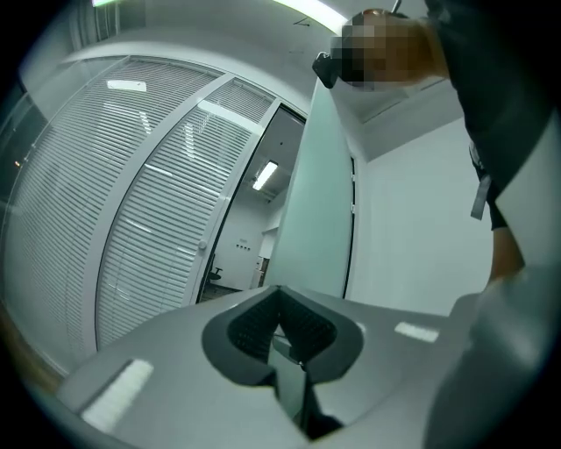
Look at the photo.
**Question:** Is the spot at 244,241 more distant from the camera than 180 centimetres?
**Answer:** Yes

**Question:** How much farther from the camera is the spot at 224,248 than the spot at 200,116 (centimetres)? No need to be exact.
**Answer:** Around 261 centimetres deeper.

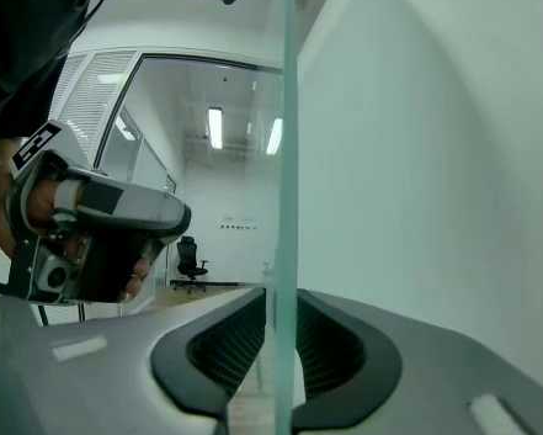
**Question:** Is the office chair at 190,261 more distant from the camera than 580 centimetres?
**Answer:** No

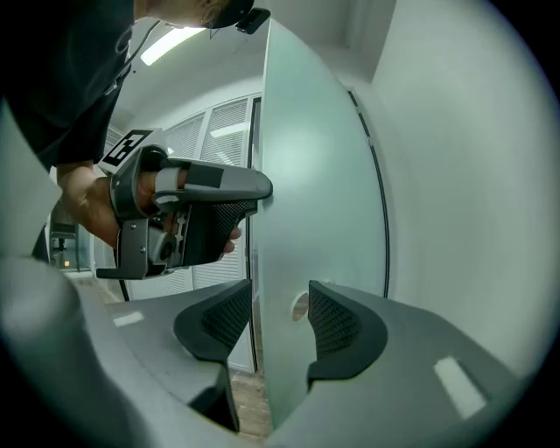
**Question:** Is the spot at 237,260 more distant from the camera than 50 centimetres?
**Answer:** Yes

